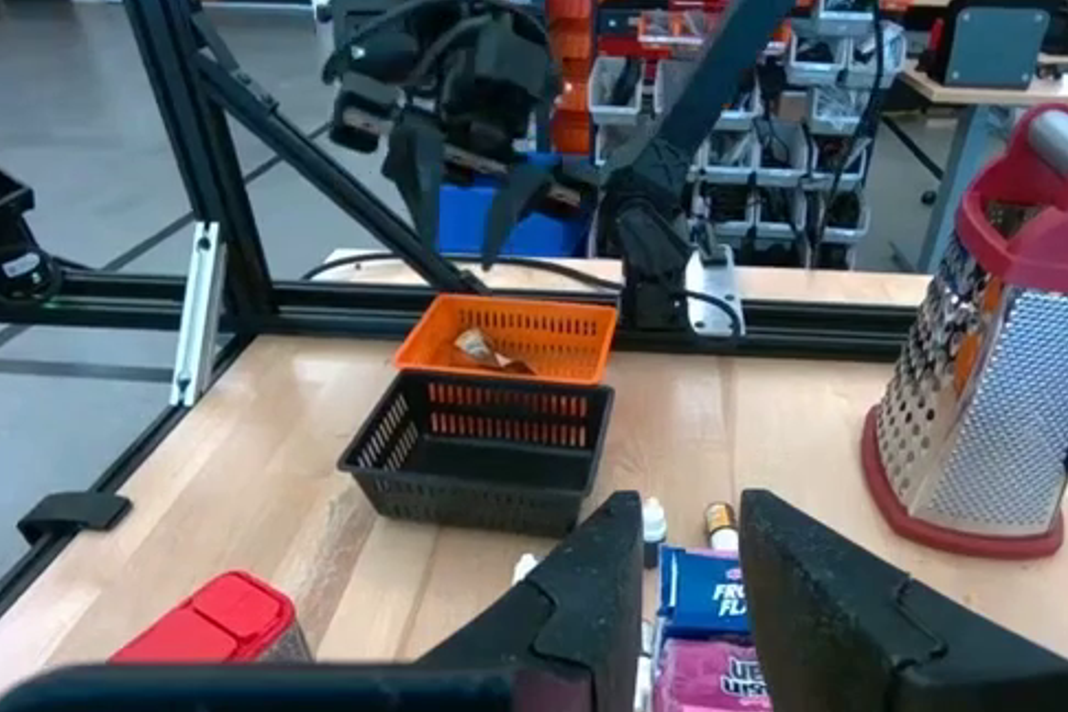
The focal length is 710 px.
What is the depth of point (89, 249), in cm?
270.6
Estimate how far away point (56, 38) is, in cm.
556.9
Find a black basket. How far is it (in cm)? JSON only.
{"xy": [471, 455], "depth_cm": 51.6}
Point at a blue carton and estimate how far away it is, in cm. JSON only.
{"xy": [699, 579], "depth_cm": 26.8}
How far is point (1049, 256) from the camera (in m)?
0.35
